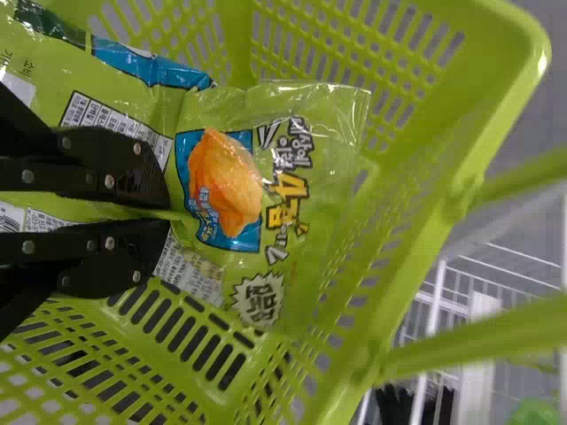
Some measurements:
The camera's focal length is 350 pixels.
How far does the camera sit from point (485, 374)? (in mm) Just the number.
564

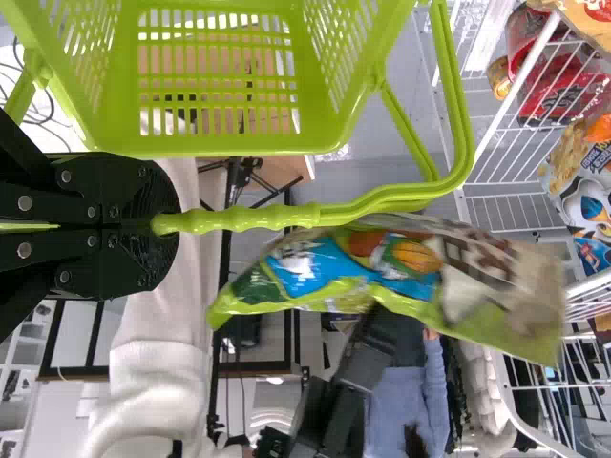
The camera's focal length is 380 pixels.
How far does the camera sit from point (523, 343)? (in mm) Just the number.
182

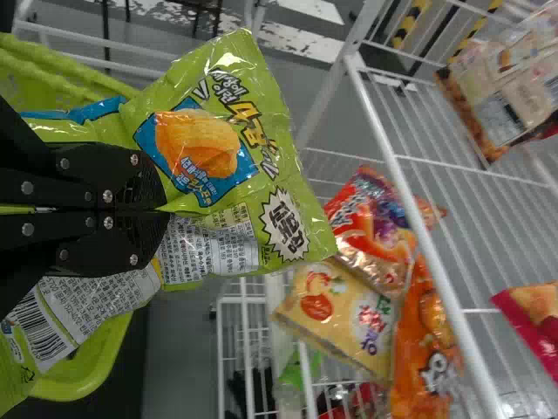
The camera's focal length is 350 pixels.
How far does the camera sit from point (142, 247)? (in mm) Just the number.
144

